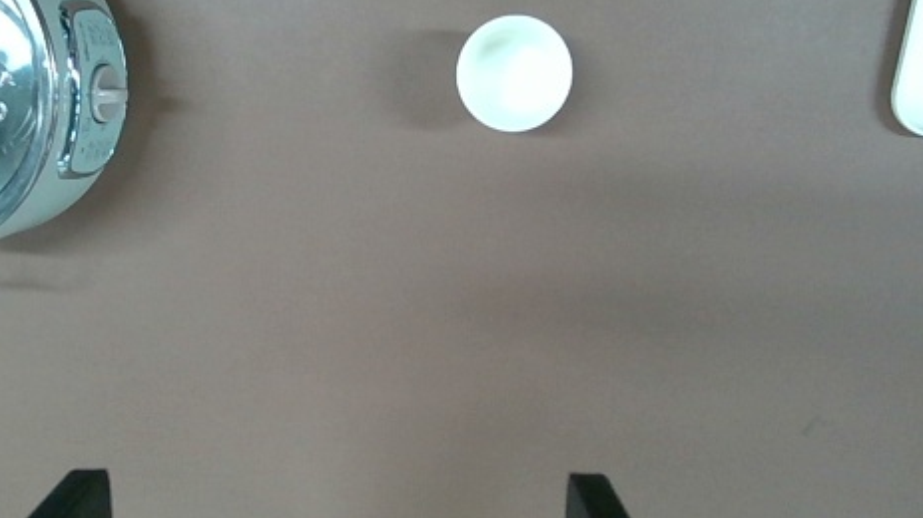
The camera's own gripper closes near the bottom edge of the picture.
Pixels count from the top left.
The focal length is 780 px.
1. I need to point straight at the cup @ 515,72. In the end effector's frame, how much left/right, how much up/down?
97mm right, 133mm up
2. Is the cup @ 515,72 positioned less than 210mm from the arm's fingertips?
no
